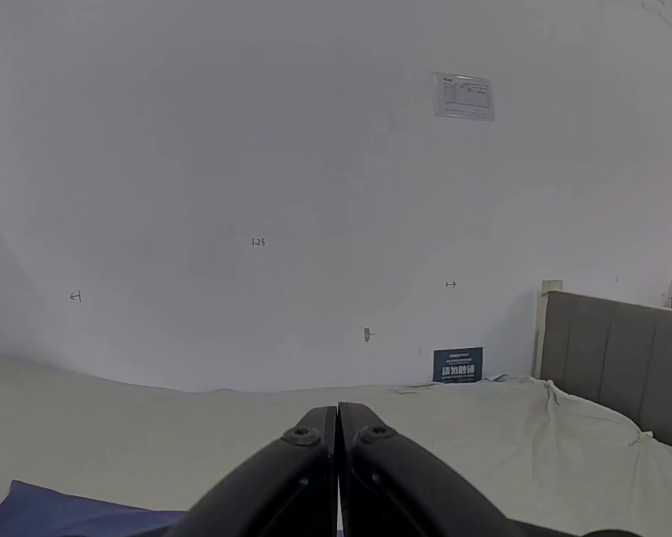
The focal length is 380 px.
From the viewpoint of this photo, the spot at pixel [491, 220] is 119 cm away.
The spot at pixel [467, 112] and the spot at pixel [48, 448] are 149 cm apart.
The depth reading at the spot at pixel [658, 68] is 122 cm.
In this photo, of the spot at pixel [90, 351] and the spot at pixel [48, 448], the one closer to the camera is the spot at pixel [48, 448].
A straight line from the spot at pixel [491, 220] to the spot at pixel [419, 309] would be 38 cm long.
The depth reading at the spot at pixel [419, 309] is 119 cm.
